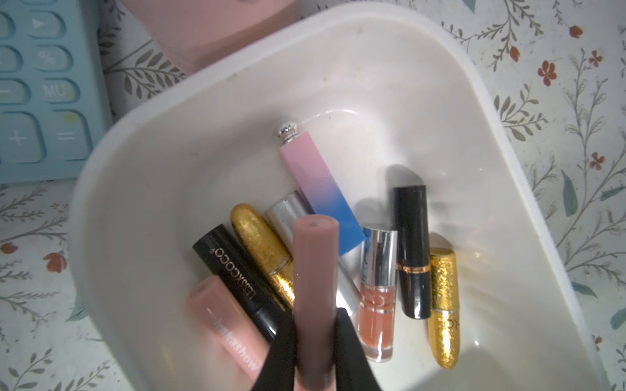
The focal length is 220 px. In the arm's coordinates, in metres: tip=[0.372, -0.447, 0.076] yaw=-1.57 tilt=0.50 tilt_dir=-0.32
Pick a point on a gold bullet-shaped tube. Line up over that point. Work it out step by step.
Gold bullet-shaped tube: at (444, 331)
Spot straight below the gripper: (312, 319)
Offset right in the image ≈ 0.089 m
Offset up in the image ≈ -0.031 m
Image right, in the arm's axes = (cos(yaw), sin(yaw)) = (cos(-1.57), sin(-1.57)) = (0.001, -1.000)
Image up, in the arm's axes = (-sin(yaw), cos(yaw)) = (1.000, 0.001)
Move = offset right × image right + offset up × image up = 0.089 × (0.001, -1.000) + (-0.031) × (1.000, 0.001) = (-0.031, -0.089) m
Target = tip + move = (0.372, -0.447) + (-0.031, -0.089) = (0.341, -0.536) m
Distance to move = √((-0.031)² + (-0.089)²) = 0.094 m
Already lined up (within 0.02 m)? 0.094 ≥ 0.02, so no
